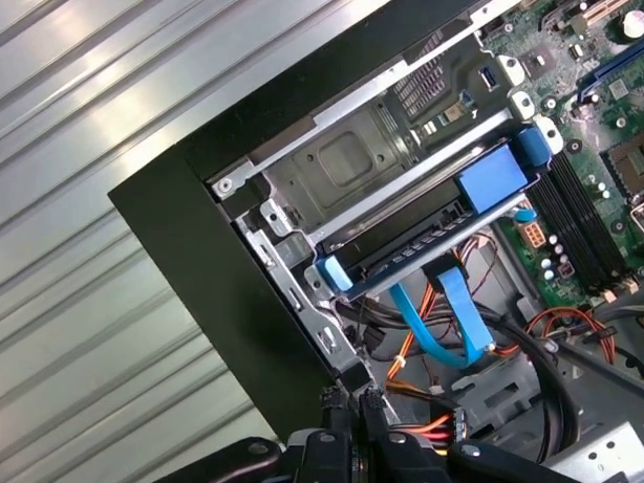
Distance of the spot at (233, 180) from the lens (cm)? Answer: The depth is 18.1 centimetres.
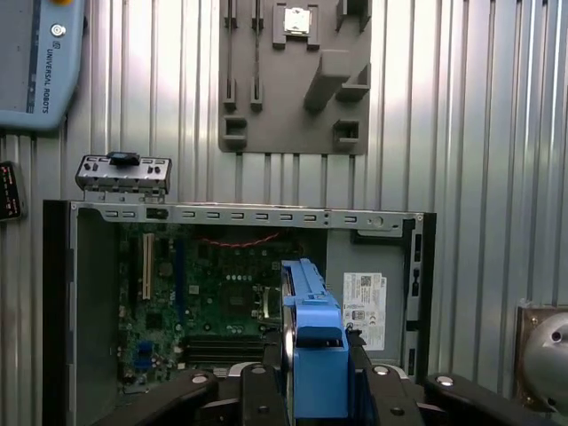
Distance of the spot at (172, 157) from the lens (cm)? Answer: The depth is 48.5 centimetres.
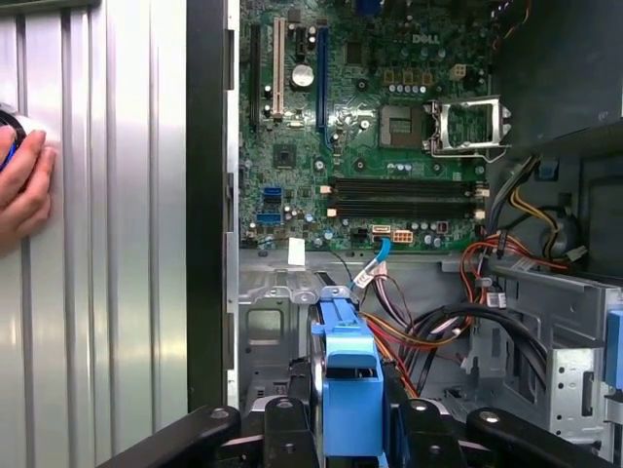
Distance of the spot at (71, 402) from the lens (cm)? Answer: The depth is 37.5 centimetres.
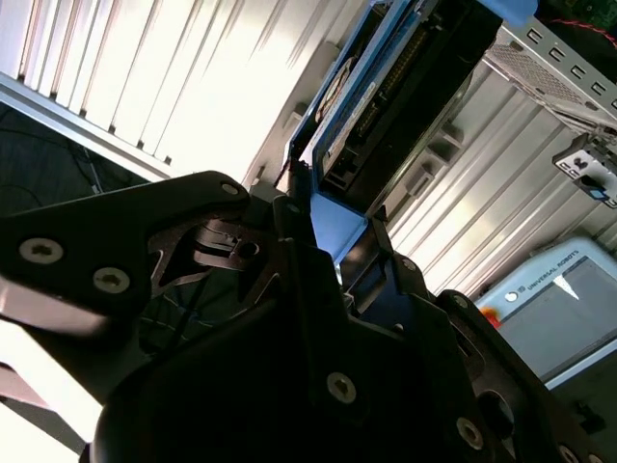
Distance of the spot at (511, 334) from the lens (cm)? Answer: The depth is 57.5 centimetres.
